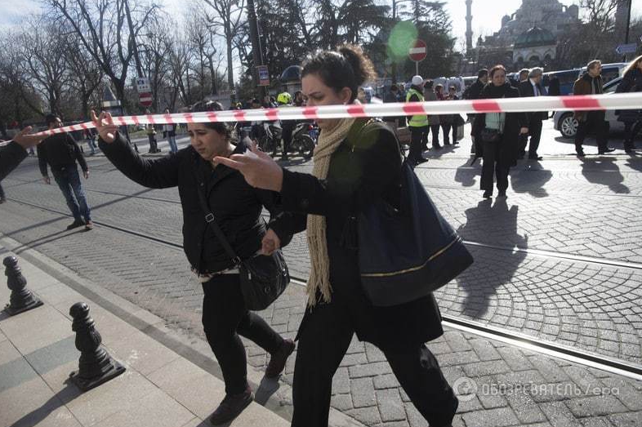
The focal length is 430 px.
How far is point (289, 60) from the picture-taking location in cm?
3829

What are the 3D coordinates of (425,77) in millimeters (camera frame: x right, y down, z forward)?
(10711, -13841, 44078)

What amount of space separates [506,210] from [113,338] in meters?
4.96

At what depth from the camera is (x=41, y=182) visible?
1571 cm

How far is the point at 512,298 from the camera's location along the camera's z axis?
3.59 meters

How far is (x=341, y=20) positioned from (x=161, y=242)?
3349 cm

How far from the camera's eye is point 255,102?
13919mm

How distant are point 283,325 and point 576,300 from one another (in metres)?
2.37

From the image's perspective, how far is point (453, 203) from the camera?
6.46 metres

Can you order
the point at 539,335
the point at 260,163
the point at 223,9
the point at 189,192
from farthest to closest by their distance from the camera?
the point at 223,9 → the point at 539,335 → the point at 189,192 → the point at 260,163

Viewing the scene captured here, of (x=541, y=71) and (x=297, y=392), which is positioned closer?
(x=297, y=392)

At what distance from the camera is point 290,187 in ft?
4.73

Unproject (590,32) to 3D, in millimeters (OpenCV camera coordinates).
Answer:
(28526, -19165, 45597)

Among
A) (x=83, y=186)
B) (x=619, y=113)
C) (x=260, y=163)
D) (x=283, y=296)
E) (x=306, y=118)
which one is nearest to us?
(x=260, y=163)

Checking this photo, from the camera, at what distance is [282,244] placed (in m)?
2.07

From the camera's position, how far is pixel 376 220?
1673 mm

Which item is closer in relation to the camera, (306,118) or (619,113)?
(306,118)

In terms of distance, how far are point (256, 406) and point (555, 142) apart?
1152 cm

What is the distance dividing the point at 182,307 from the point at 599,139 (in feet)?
29.2

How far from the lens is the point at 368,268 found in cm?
167

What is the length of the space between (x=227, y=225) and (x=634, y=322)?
2.92 meters

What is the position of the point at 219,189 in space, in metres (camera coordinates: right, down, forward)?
(-0.57, -0.13, 2.41)

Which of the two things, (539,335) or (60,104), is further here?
(60,104)
